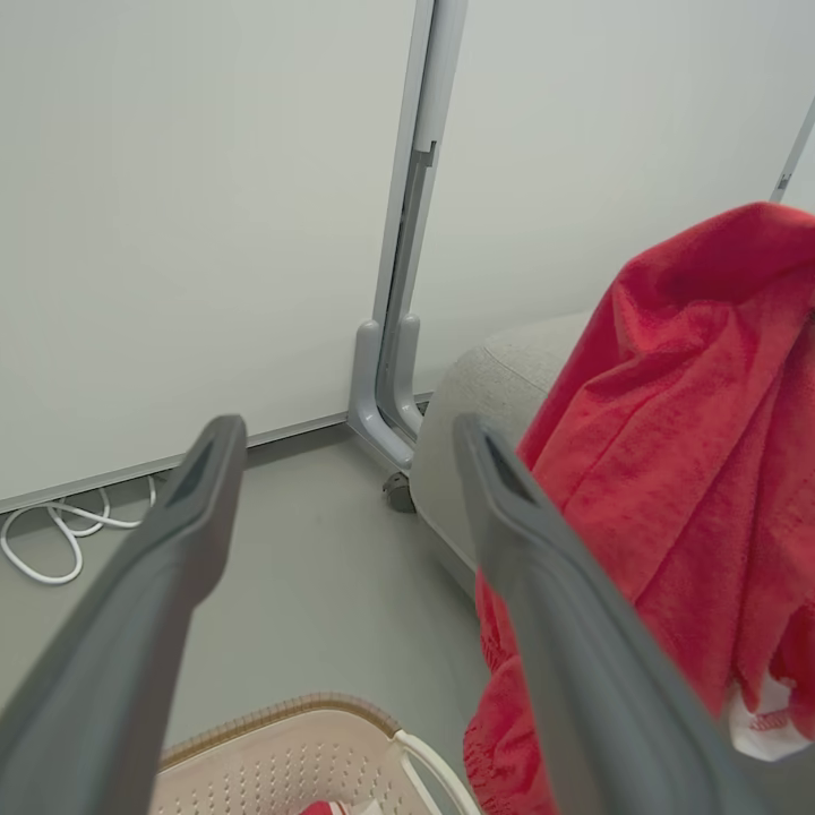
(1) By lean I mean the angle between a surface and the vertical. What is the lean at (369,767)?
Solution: 11 deg
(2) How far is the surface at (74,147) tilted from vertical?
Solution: 1 deg
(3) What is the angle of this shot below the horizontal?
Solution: 32 deg
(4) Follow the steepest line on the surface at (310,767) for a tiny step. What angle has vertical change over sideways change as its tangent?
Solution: 77 deg
